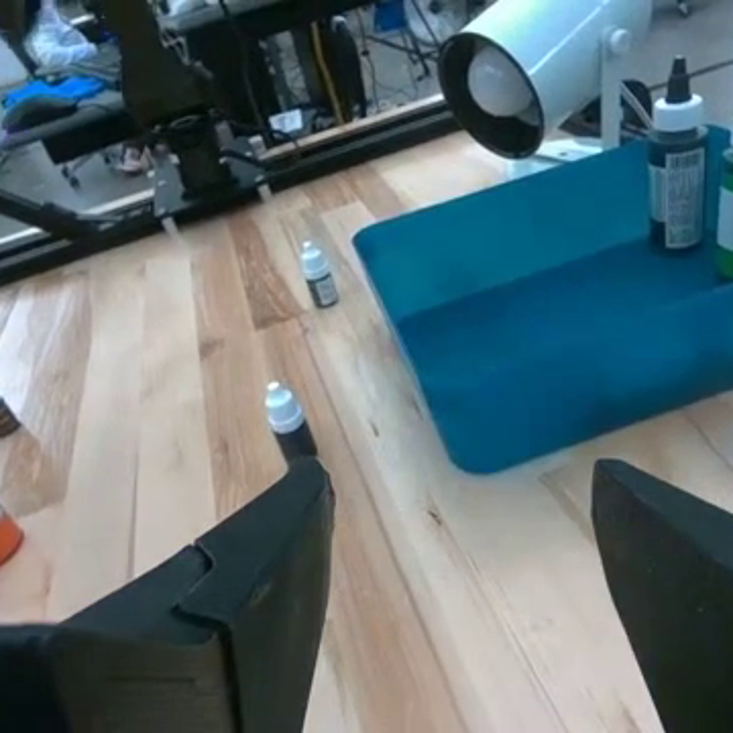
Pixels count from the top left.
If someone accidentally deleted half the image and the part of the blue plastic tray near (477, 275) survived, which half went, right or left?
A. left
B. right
A
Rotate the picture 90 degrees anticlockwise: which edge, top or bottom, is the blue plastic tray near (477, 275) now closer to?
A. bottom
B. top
B
